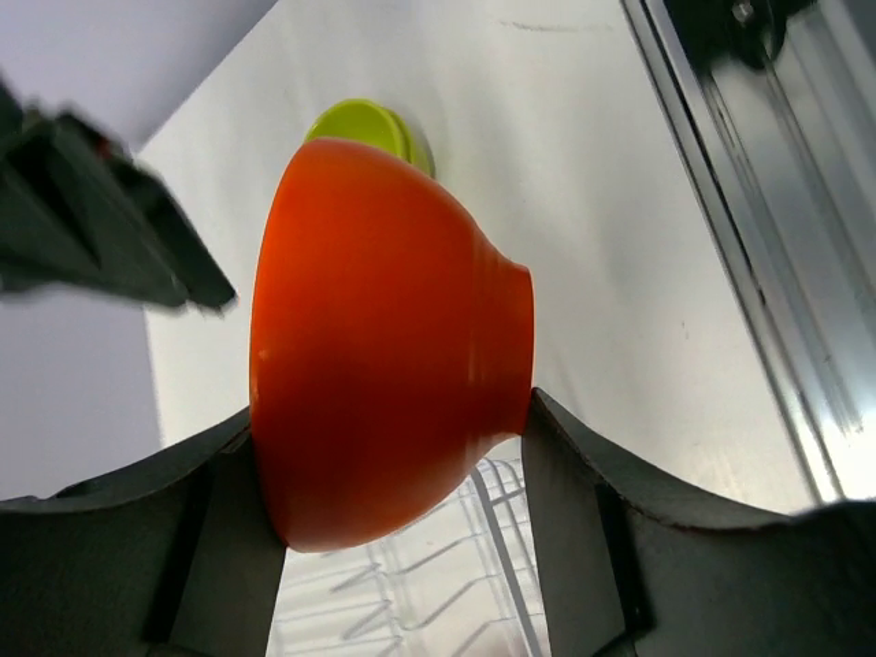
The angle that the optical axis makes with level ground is 54 deg.
